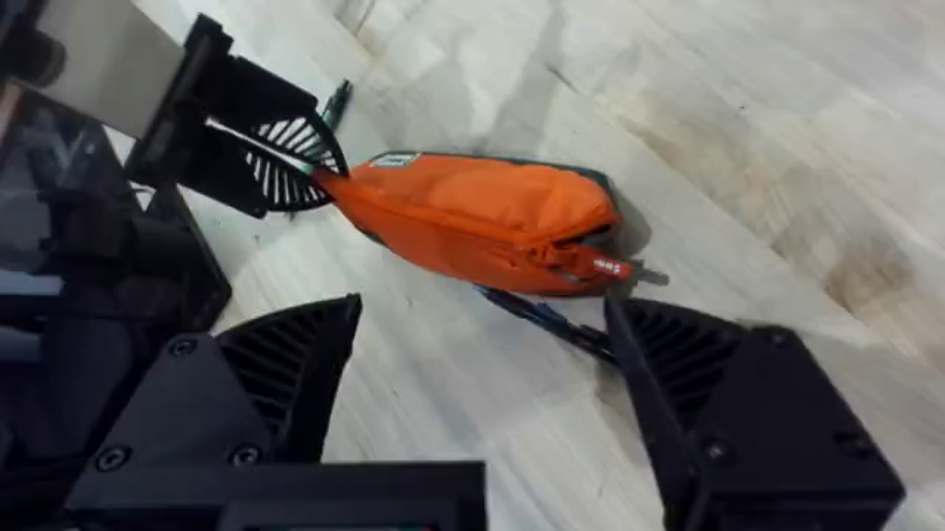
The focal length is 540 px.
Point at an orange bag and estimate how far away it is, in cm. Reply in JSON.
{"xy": [493, 220], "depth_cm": 31.2}
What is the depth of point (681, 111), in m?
0.342
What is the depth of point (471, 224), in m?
0.316
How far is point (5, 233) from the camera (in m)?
0.470
